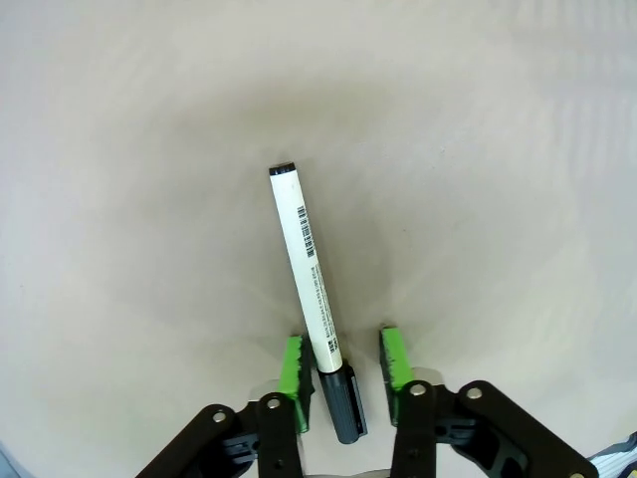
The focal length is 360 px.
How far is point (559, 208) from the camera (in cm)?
13.1
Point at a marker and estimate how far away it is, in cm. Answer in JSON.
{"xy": [336, 375], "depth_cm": 15.1}
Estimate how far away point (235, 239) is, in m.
0.141
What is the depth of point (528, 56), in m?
0.111
